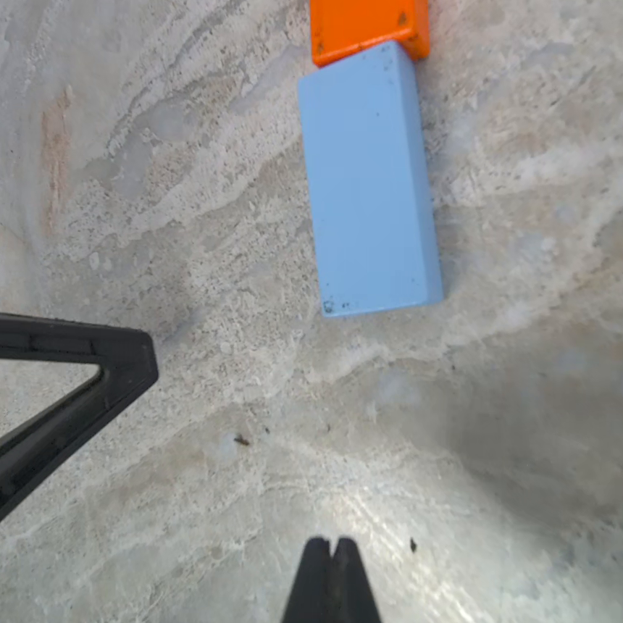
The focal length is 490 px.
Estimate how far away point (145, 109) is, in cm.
17.5
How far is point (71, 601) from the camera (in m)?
0.189
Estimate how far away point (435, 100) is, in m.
0.127
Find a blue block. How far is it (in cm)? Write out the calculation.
Location: (360, 105)
Edge pixels: (350, 57), (384, 309)
Size in pixels = sqrt((384 - 350)**2 + (309 - 57)**2) = 254 px
Real size ~ 5.9 cm
Depth = focal length * real size / size in pixels = 490 * 5.9 / 254 = 11.4 cm
